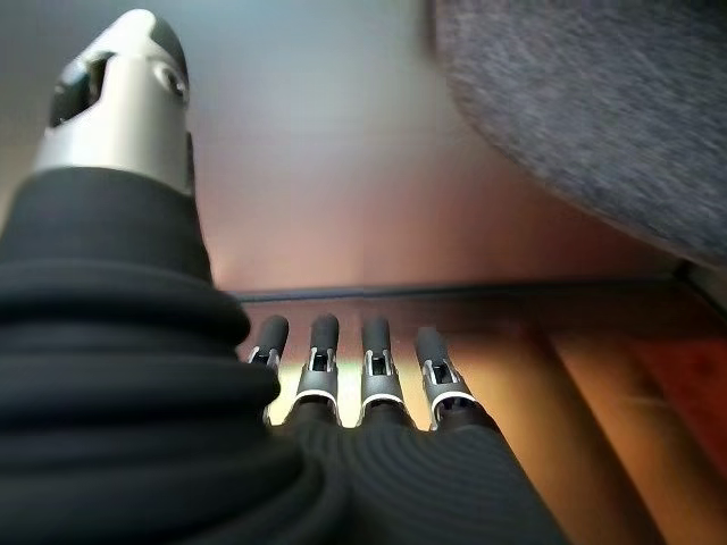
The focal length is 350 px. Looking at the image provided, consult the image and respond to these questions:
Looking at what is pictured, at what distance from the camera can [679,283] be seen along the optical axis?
32.83 inches

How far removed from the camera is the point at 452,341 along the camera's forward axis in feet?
2.384

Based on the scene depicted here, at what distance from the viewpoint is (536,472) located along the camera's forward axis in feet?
1.786

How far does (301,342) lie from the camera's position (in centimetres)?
71.7
